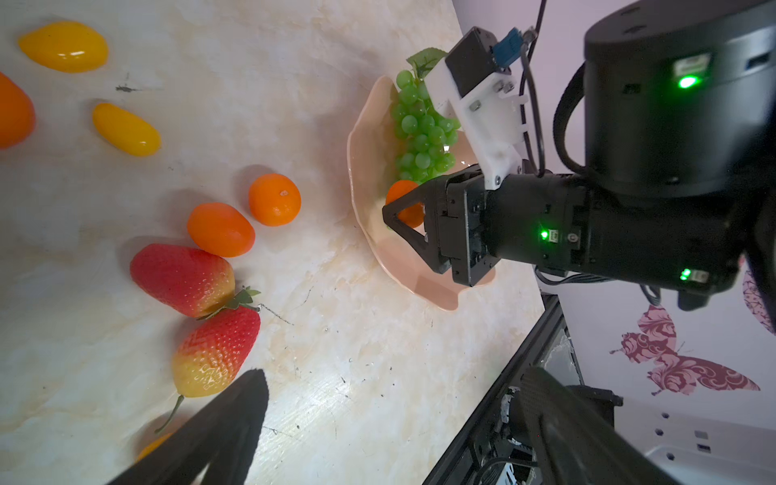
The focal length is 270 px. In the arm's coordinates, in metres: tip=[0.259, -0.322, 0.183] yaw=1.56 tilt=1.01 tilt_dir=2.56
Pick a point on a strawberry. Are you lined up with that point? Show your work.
Strawberry: pixel (187, 277)
Where the gripper would land if lowered vertically: (254, 354)
Offset right in the picture ≈ -0.056 m
Offset up in the picture ≈ 0.048 m
Picture right, in the arm's axes = (cos(yaw), sin(yaw)) = (cos(1.56), sin(1.56)) = (0.011, 1.000)
Picture up, in the arm's axes = (-sin(yaw), cos(yaw)) = (-1.000, 0.011)
Move = offset right · picture right + offset up · picture up = -0.056 · (0.011, 1.000) + 0.048 · (-1.000, 0.011) = (-0.049, -0.055) m
Target = tip + move = (0.259, -0.322) + (-0.049, -0.055) = (0.210, -0.377) m
Length of the move = √((-0.049)² + (-0.055)²) = 0.074 m
Lined up (within 0.02 m)? 0.074 ≥ 0.02, so no
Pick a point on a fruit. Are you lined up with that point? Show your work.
Fruit: pixel (222, 233)
Where the gripper would land if lowered vertically: (254, 354)
Offset right in the picture ≈ -0.042 m
Offset up in the picture ≈ 0.077 m
Picture right, in the arm's axes = (cos(yaw), sin(yaw)) = (cos(1.56), sin(1.56)) = (0.011, 1.000)
Picture up, in the arm's axes = (-sin(yaw), cos(yaw)) = (-1.000, 0.011)
Move = offset right · picture right + offset up · picture up = -0.042 · (0.011, 1.000) + 0.077 · (-1.000, 0.011) = (-0.077, -0.041) m
Target = tip + move = (0.259, -0.322) + (-0.077, -0.041) = (0.182, -0.363) m
Length of the move = √((-0.077)² + (-0.041)²) = 0.087 m
Lined up (within 0.02 m)? 0.087 ≥ 0.02, so no
